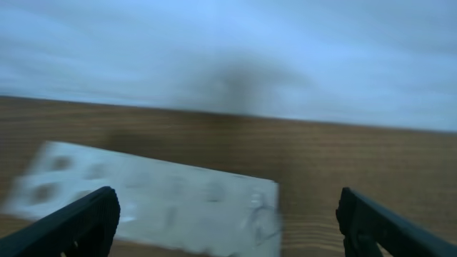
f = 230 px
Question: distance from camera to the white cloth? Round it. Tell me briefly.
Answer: It's roughly 23 centimeters from the lens.

